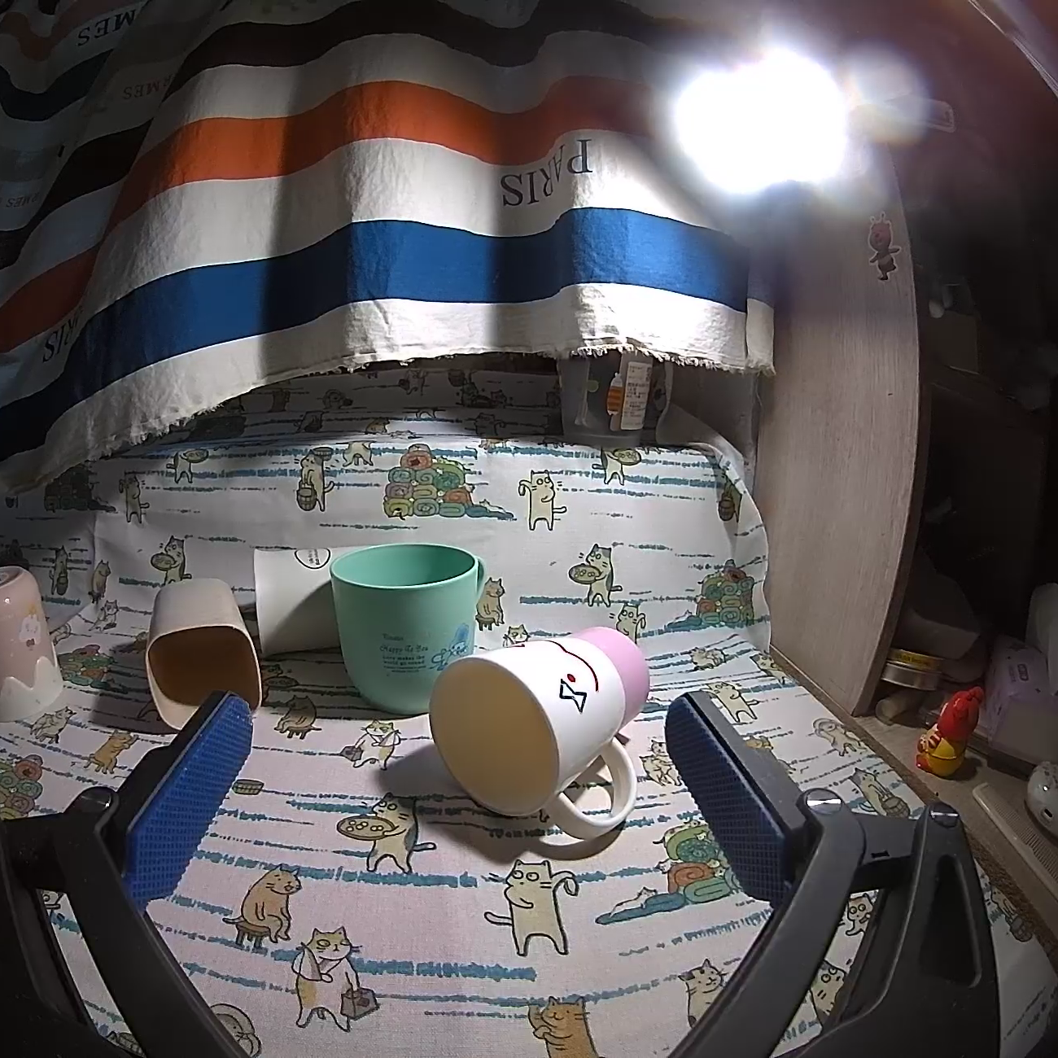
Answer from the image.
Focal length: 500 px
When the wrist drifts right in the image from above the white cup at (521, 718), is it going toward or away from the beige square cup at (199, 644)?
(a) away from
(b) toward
(a)
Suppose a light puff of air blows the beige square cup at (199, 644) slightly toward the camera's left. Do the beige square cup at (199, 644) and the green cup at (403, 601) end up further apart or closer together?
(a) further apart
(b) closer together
(a)
